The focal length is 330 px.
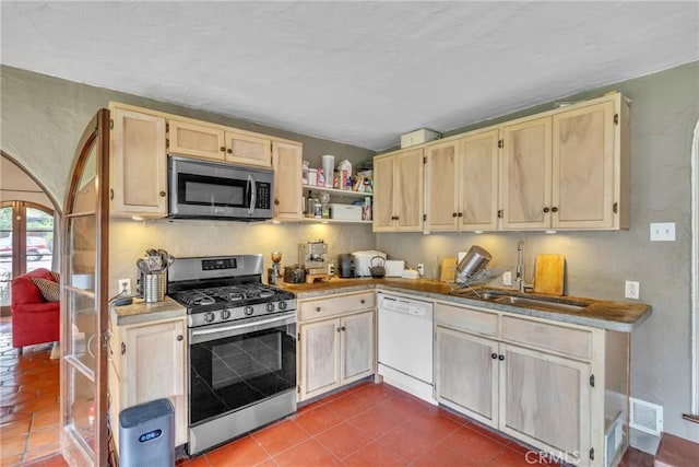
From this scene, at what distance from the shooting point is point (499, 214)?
252cm

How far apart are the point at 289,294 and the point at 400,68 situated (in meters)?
1.75

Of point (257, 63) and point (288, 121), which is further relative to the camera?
point (288, 121)

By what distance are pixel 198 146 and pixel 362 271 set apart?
6.36 feet

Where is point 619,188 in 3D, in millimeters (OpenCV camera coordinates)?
(1647, -273, 1984)

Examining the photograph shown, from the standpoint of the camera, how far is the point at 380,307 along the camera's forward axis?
3004 mm

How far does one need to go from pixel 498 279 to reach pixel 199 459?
2.55 meters

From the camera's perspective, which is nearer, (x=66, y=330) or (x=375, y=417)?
(x=66, y=330)

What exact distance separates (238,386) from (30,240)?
19.8ft

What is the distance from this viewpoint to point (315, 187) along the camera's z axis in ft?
10.1

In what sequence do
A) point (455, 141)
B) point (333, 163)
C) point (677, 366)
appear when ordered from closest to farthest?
point (677, 366) < point (455, 141) < point (333, 163)

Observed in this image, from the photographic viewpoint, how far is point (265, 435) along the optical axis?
89.2 inches

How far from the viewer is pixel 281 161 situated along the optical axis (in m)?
2.78

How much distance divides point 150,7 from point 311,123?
1.64 m

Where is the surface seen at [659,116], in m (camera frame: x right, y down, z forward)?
(1.94, -0.73, 2.04)

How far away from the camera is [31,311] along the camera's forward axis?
3.70m

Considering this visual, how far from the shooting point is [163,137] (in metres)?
2.20

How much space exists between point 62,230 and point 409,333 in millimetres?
2574

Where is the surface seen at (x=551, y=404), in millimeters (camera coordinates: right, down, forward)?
(1208, 1022, 1953)

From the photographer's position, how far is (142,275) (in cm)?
226

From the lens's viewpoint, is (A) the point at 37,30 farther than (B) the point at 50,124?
No

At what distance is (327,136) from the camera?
3.38m

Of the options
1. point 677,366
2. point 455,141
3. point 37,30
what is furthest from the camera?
point 455,141
